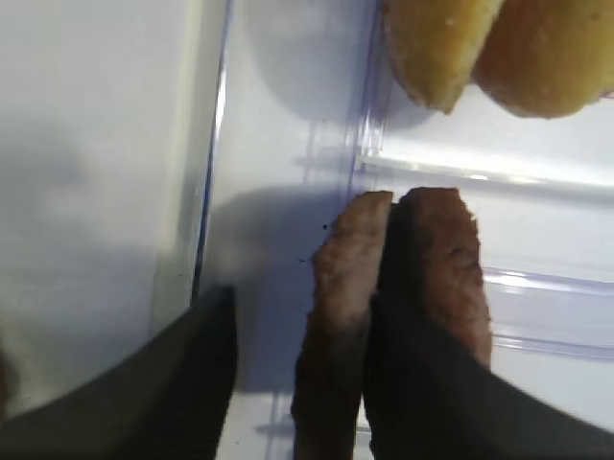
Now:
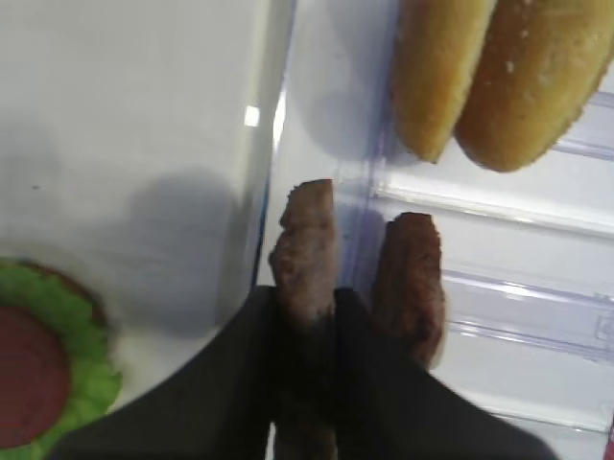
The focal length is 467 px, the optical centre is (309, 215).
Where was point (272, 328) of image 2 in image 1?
on the gripper
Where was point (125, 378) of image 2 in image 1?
hidden
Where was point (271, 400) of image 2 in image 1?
on the gripper
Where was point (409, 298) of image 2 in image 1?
[432, 318]
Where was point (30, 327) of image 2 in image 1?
out of view
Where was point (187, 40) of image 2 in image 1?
out of view
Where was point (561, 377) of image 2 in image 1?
out of view
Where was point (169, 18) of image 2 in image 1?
out of view
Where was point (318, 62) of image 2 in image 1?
out of view
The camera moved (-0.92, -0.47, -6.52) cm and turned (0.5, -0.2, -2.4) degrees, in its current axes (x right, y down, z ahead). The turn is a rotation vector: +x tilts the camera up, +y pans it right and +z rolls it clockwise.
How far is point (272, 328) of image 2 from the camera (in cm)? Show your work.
In image 1: it moves with the camera, so can't triangulate
Depth ≈ 10.3 cm
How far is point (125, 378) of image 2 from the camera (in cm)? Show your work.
In image 1: hidden, so can't triangulate
Depth ≈ 26.7 cm
